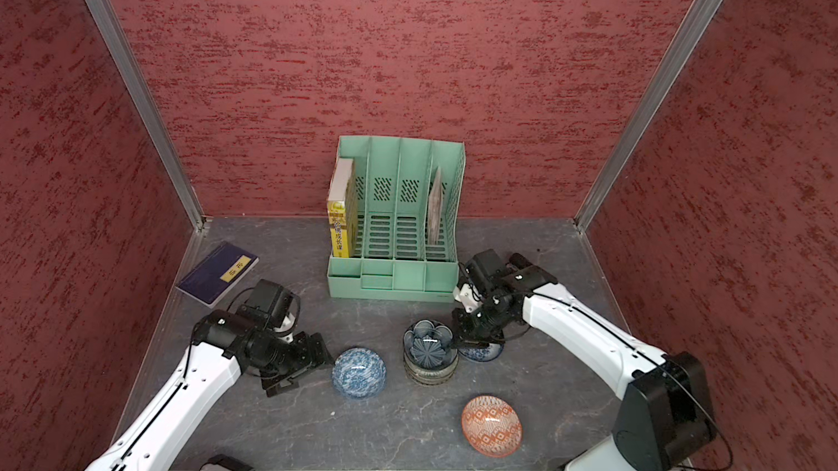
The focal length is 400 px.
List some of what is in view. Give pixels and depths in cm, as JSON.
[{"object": "orange patterned bowl", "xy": [490, 424], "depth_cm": 84.2}, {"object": "navy blue notebook", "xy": [214, 274], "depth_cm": 109.2}, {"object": "green desk file organizer", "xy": [408, 190], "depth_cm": 118.2}, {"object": "yellow book", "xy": [342, 197], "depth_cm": 90.8}, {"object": "pink thin book", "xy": [435, 196], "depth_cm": 102.7}]
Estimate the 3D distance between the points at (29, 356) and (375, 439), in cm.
63.1
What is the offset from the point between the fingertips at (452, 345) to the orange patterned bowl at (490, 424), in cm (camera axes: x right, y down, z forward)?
7.9, 16.4, -0.1
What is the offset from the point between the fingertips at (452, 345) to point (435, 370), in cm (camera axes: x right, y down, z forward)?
-4.0, 4.5, -2.7
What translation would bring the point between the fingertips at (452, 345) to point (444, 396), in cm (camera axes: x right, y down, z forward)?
-0.7, 12.3, 5.0
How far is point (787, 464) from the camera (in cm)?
65.2
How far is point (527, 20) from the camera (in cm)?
82.8
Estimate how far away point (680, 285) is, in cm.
88.3
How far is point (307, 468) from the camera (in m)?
0.802
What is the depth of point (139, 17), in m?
0.830
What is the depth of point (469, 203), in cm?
123.5
